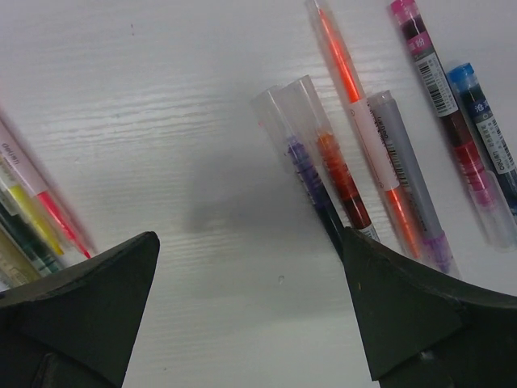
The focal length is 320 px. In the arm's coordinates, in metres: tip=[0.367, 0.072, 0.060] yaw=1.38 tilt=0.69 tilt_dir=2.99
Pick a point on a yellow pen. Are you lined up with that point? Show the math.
Yellow pen: pixel (10, 186)
Going straight down, the gripper lands at: (252, 222)
Offset right in the image ≈ -0.129 m
Offset up in the image ≈ 0.022 m
Image right, in the arm's axes = (cos(yaw), sin(yaw)) = (cos(1.38), sin(1.38)) = (0.190, 0.982)
Image up, in the arm's axes = (-sin(yaw), cos(yaw)) = (-0.982, 0.190)
Move = offset right × image right + offset up × image up = -0.129 × (0.190, 0.982) + 0.022 × (-0.982, 0.190) = (-0.046, -0.122) m
Goal = tip + move = (0.367, 0.072) + (-0.046, -0.122) = (0.321, -0.050) m
Length of the move = √((-0.046)² + (-0.122)²) = 0.130 m
Lined up (within 0.02 m)? 0.130 ≥ 0.02, so no
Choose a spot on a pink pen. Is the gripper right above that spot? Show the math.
Pink pen: pixel (11, 151)
Going straight down, the gripper lands at: (252, 222)
Offset right in the image ≈ -0.124 m
Offset up in the image ≈ 0.040 m
Image right, in the arm's axes = (cos(yaw), sin(yaw)) = (cos(1.38), sin(1.38)) = (0.190, 0.982)
Image up, in the arm's axes = (-sin(yaw), cos(yaw)) = (-0.982, 0.190)
Move = offset right × image right + offset up × image up = -0.124 × (0.190, 0.982) + 0.040 × (-0.982, 0.190) = (-0.063, -0.114) m
Goal = tip + move = (0.367, 0.072) + (-0.063, -0.114) = (0.304, -0.042) m
Length of the move = √((-0.063)² + (-0.114)²) = 0.130 m
Lined up (within 0.02 m)? 0.130 ≥ 0.02, so no
